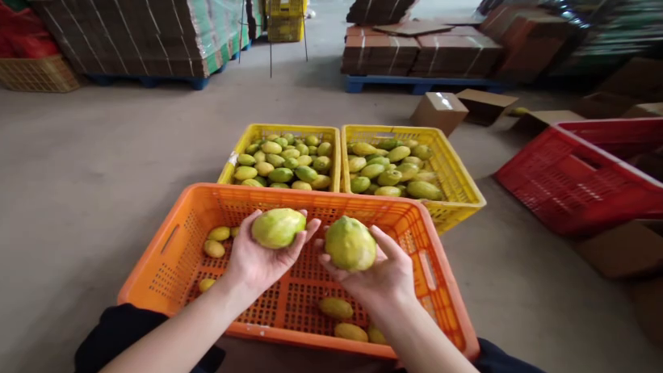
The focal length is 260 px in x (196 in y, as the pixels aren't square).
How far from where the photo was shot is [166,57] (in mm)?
1514

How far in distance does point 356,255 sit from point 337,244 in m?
0.024

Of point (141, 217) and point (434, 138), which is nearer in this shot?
point (141, 217)

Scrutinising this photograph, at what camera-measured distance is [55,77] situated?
4.753ft

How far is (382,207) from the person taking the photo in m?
0.717

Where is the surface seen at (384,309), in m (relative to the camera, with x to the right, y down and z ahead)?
(0.051, 0.166, 0.275)

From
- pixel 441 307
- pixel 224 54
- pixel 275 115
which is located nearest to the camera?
pixel 441 307

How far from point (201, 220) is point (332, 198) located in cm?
39.1

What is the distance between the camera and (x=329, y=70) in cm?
218.8

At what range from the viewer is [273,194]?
0.658 m

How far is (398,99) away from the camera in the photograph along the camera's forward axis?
6.321 ft

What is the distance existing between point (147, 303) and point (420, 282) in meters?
0.588

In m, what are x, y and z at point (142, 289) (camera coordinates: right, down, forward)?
(-0.370, 0.275, 0.414)

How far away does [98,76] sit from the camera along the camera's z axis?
1.608m

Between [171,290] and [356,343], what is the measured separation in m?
0.451

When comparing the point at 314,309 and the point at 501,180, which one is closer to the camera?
the point at 314,309

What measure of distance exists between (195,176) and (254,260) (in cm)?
96.2

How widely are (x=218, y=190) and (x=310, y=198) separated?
24.7cm

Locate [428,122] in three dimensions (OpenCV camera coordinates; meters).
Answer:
(0.462, -0.422, 1.537)

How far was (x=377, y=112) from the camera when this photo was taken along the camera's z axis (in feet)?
5.746

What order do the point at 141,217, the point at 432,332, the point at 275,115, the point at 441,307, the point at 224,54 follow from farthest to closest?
the point at 224,54 → the point at 275,115 → the point at 141,217 → the point at 441,307 → the point at 432,332

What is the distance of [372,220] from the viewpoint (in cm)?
77.4

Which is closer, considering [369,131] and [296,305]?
[296,305]
